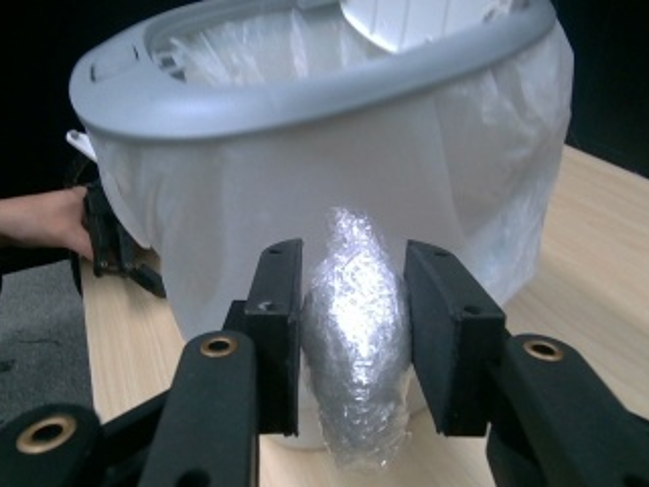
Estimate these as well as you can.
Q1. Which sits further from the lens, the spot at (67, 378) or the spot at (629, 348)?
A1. spot at (67, 378)

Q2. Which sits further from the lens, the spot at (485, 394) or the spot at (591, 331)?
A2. spot at (591, 331)

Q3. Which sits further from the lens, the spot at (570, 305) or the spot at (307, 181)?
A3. spot at (570, 305)

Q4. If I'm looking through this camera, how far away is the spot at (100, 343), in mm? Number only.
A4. 392

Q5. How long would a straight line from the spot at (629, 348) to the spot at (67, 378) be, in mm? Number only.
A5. 1283

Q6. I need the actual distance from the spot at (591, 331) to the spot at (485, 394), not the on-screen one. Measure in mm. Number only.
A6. 326

